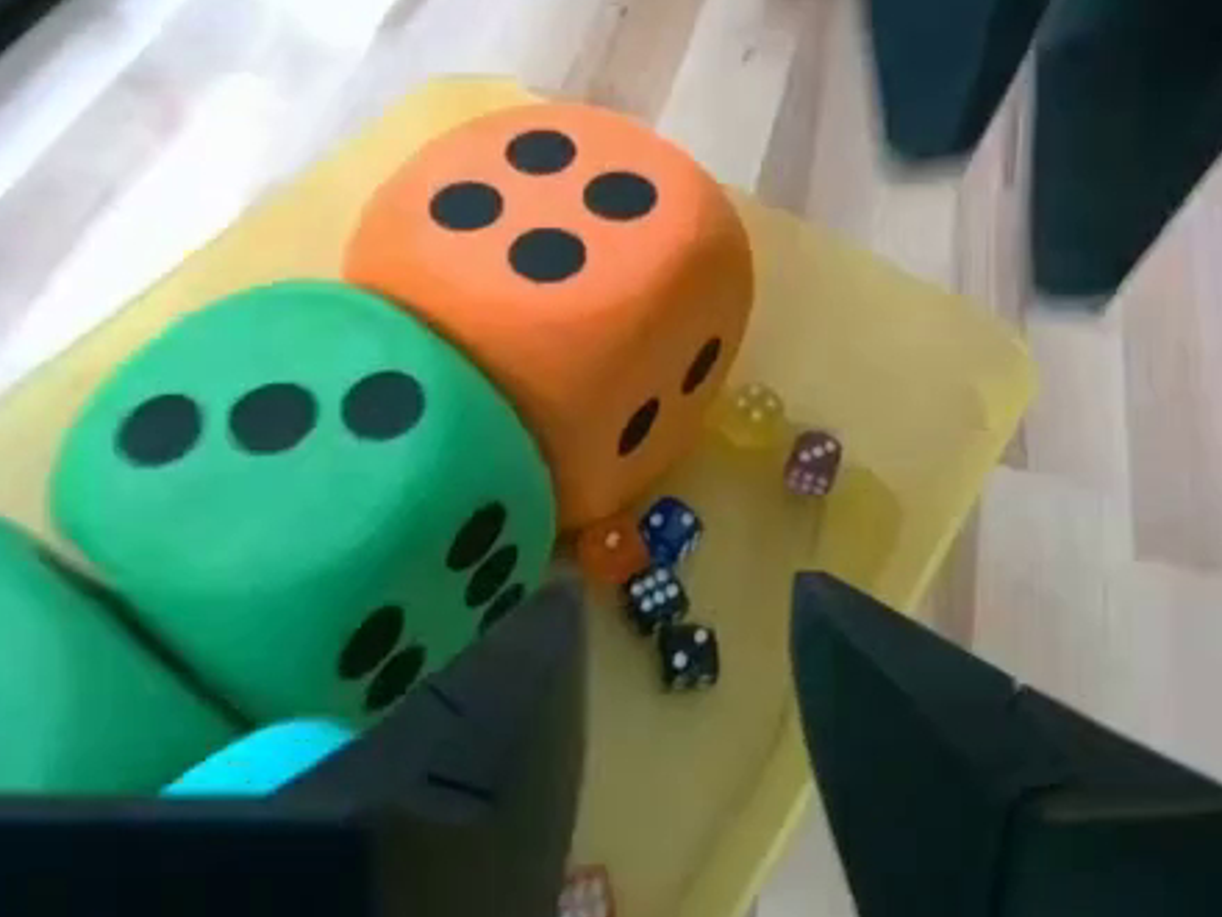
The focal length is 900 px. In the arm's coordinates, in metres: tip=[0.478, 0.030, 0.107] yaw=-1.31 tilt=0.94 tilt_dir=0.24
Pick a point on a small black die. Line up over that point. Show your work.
Small black die: at (690, 637)
Where the gripper would land: (646, 817)
Gap right in the picture ≈ 0.012 m
Gap up in the picture ≈ 0.040 m
Picture right, in the arm's axes = (cos(yaw), sin(yaw)) = (cos(-1.31), sin(-1.31)) = (0.258, -0.966)
Picture up, in the arm's axes = (-sin(yaw), cos(yaw)) = (0.966, 0.258)
Move = gap right · picture right + gap up · picture up = 0.012 · (0.258, -0.966) + 0.040 · (0.966, 0.258) = (0.042, -0.001) m
New position = tip + move = (0.478, 0.030) + (0.042, -0.001) = (0.520, 0.029) m
Length of the move = √(0.042² + (-0.001)²) = 0.042 m
Lined up to begin with (within 0.02 m)? 0.042 ≥ 0.02, so no
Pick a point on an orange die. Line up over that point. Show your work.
Orange die: at (554, 234)
Where the gripper would land: (646, 817)
Gap right in the picture ≈ -0.022 m
Gap up in the picture ≈ 0.106 m
Picture right, in the arm's axes = (cos(yaw), sin(yaw)) = (cos(-1.31), sin(-1.31)) = (0.258, -0.966)
Picture up, in the arm's axes = (-sin(yaw), cos(yaw)) = (0.966, 0.258)
Move = gap right · picture right + gap up · picture up = -0.022 · (0.258, -0.966) + 0.106 · (0.966, 0.258) = (0.097, 0.049) m
New position = tip + move = (0.478, 0.030) + (0.097, 0.049) = (0.575, 0.079) m
Length of the move = √(0.097² + 0.049²) = 0.109 m
Lined up to begin with (within 0.02 m)? 0.109 ≥ 0.02, so no
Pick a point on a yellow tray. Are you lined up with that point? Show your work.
Yellow tray: at (898, 370)
Where the gripper would land: (646, 817)
Gap right in the picture ≈ 0.075 m
Gap up in the picture ≈ 0.117 m
Picture right, in the arm's axes = (cos(yaw), sin(yaw)) = (cos(-1.31), sin(-1.31)) = (0.258, -0.966)
Picture up, in the arm's axes = (-sin(yaw), cos(yaw)) = (0.966, 0.258)
Move = gap right · picture right + gap up · picture up = 0.075 · (0.258, -0.966) + 0.117 · (0.966, 0.258) = (0.132, -0.042) m
New position = tip + move = (0.478, 0.030) + (0.132, -0.042) = (0.610, -0.012) m
Length of the move = √(0.132² + (-0.042)²) = 0.139 m
Lined up (within 0.02 m)? 0.139 ≥ 0.02, so no
